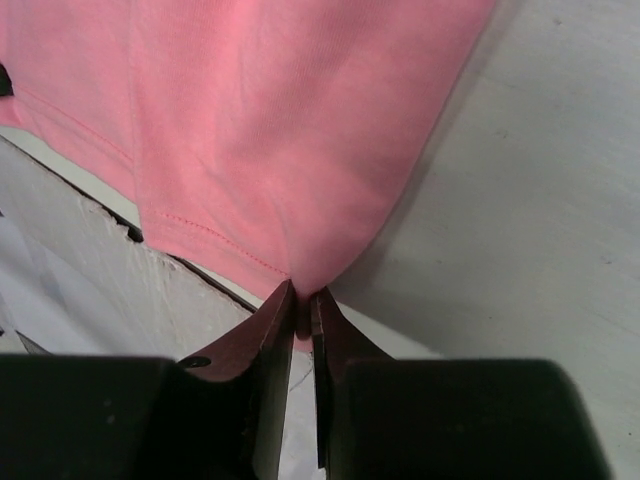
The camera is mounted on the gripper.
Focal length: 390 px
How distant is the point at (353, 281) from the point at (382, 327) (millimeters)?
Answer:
21 mm
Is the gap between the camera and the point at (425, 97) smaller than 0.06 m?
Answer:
nope
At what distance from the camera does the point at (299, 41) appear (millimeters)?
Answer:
93 mm
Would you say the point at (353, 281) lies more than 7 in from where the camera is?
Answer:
nope
